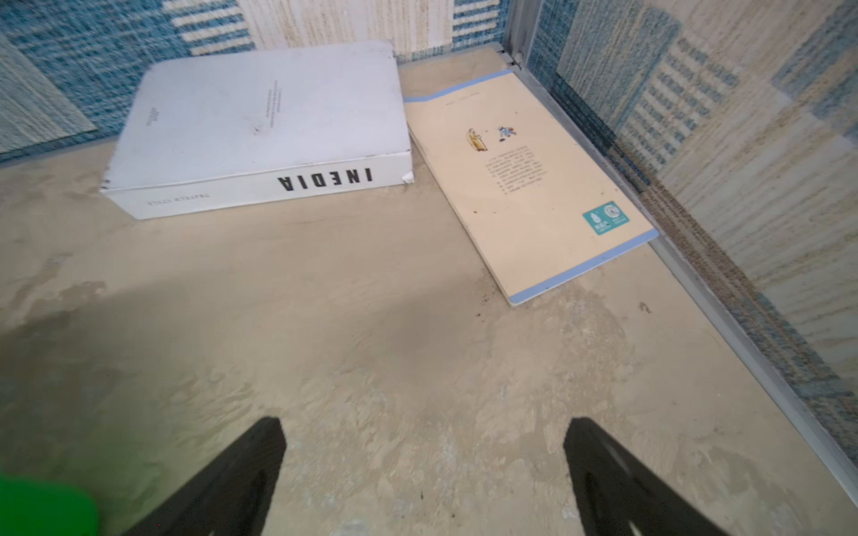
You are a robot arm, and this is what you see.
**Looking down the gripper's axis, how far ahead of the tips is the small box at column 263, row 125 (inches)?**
Around 10.3 inches forward.

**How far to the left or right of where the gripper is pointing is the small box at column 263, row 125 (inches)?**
6.4 inches to the left, more or less.

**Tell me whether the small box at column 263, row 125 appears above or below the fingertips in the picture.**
In the picture, the small box at column 263, row 125 is above the fingertips.

